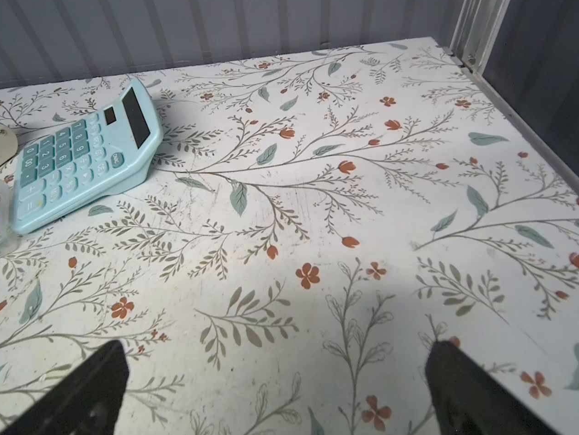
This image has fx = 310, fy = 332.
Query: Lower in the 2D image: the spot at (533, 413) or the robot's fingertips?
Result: The spot at (533, 413)
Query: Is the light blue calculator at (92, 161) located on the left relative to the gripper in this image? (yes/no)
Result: Yes
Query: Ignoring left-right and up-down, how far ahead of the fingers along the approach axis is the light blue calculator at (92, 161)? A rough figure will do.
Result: Around 20 centimetres
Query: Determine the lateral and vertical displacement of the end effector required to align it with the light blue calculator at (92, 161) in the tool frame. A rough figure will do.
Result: 17 centimetres to the left, 2 centimetres down
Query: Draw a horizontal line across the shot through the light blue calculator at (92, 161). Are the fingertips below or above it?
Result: Below
